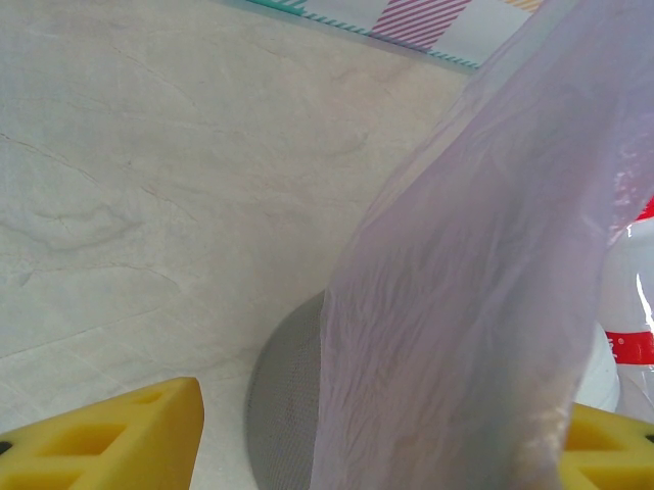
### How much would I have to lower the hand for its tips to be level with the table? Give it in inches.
I'd estimate 9 in.

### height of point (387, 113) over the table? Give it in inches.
Its height is 0 in.

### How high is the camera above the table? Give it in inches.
The camera is at 13 in.

